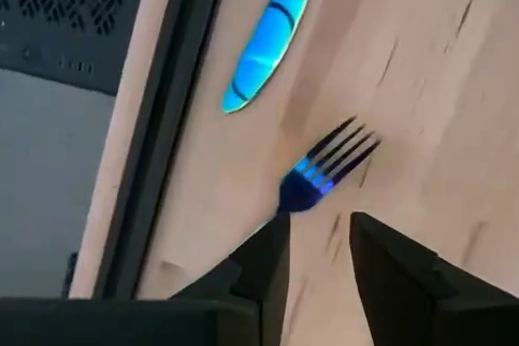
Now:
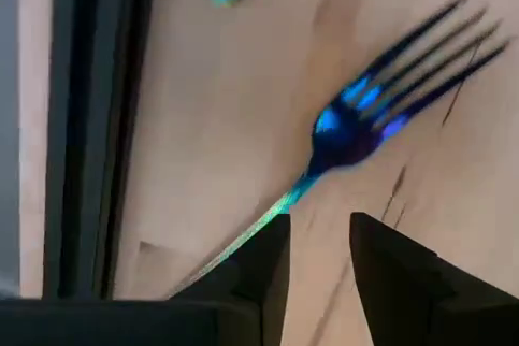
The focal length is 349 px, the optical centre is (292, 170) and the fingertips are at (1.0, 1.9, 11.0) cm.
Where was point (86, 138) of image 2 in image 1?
[144, 184]
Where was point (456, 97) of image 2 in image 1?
[365, 173]
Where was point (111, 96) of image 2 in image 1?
[160, 163]
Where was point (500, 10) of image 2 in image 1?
[374, 124]
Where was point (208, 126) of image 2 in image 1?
[215, 183]
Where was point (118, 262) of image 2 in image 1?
[144, 279]
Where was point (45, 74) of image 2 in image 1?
[126, 149]
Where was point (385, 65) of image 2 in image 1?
[320, 150]
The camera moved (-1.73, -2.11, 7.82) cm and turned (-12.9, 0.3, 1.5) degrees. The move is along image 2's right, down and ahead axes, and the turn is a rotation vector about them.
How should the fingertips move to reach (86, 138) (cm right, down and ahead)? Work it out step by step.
In image 1: (144, 184)
Lens distortion: small
Corrected for the turn = (144, 184) rotated by (12.9, -0.3, -1.5) degrees = (139, 109)
Shift in x = 139 - 86 = 53 px
Pixels from centre = 139 - 292 = -153 px
Depth = (focal length * move right - pixels from centre * move ahead) / shift = (349 * (-1.73) - (-153) * 7.82) / 53 = (-603.77 - (-1196.46)) / 53 = 592.69 / 53 = 11.2 cm
Right of the camera = (x - centre x) * depth / focal length = (86 - 292) * 11.2 / 349 = -6.6 cm
Down from the camera = (y - centre y) * depth / focal length = (138 - 170) * 11.2 / 349 = -1.0 cm
From the fingertips = (right, down, depth) - fingertips = (-6.6, -1.0, 11.2) - (1.0, 1.9, 11.0) = (-7.6, -2.9, 0.2) cm
Is that point where the fingertips would close? no
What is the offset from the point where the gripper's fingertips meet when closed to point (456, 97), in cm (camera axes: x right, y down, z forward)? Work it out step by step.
In image 1: (365, 173)
Lens distortion: small
Corrected for the turn = (365, 173) rotated by (12.9, -0.3, -1.5) degrees = (364, 91)
Shift in x = 364 - 456 = -92 px
Pixels from centre = 364 - 292 = 72 px
Depth = (focal length * move right - pixels from centre * move ahead) / shift = (349 * (-1.73) - 72 * 7.82) / (-92) = (-603.77 - 563.04) / (-92) = -1166.81 / (-92) = 12.7 cm
Right of the camera = (x - centre x) * depth / focal length = (456 - 292) * 12.7 / 349 = 6.0 cm
Down from the camera = (y - centre y) * depth / focal length = (97 - 170) * 12.7 / 349 = -2.7 cm
From the fingertips = (right, down, depth) - fingertips = (6.0, -2.7, 12.7) - (1.0, 1.9, 11.0) = (5.0, -4.6, 1.7) cm
Is that point where the fingertips would close? no
